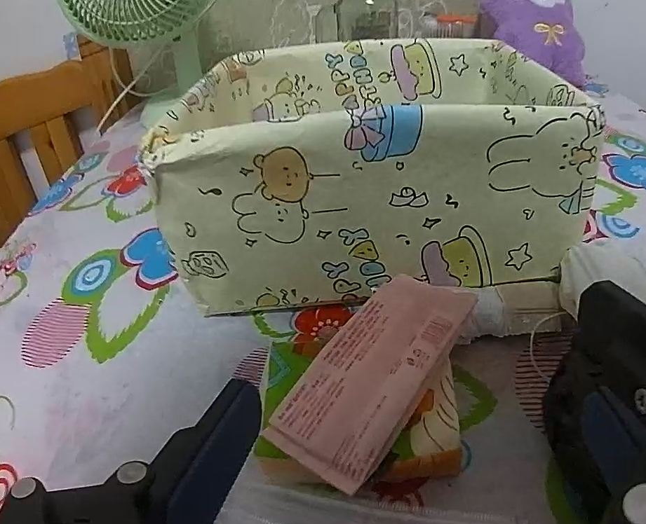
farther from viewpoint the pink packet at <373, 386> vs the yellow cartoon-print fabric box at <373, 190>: The yellow cartoon-print fabric box
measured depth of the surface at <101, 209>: 346 millimeters
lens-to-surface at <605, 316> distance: 82 millimeters
